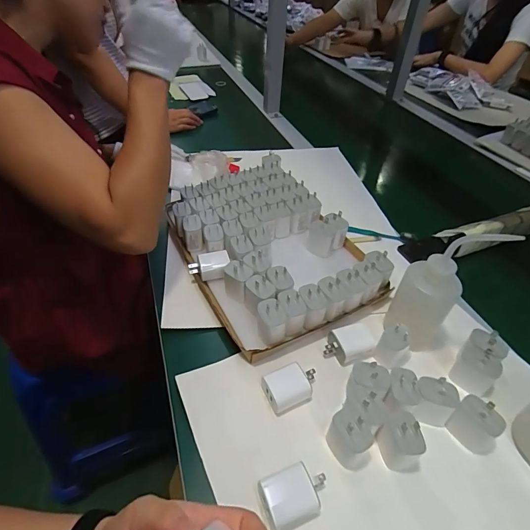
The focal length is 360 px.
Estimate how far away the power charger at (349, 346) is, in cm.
46.9
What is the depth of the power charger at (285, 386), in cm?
42.5
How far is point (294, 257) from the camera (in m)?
0.560
